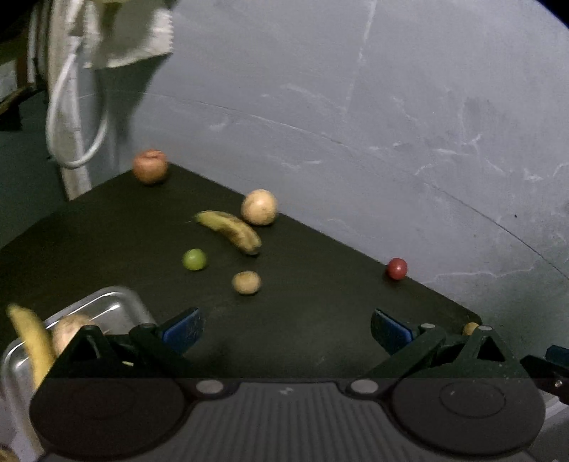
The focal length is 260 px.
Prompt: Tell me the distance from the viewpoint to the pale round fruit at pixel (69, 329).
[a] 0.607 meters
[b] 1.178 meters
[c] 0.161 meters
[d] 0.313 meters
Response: [c]

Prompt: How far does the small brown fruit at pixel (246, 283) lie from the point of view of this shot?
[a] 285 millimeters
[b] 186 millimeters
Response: [a]

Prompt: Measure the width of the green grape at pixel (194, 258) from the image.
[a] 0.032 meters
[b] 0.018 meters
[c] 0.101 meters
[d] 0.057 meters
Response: [a]

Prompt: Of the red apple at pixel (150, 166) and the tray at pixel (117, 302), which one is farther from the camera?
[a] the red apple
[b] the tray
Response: [a]

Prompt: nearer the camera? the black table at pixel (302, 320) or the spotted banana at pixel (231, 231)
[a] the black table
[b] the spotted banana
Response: [a]

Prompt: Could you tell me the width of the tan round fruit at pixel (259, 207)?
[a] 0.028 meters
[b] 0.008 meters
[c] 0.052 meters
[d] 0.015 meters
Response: [c]

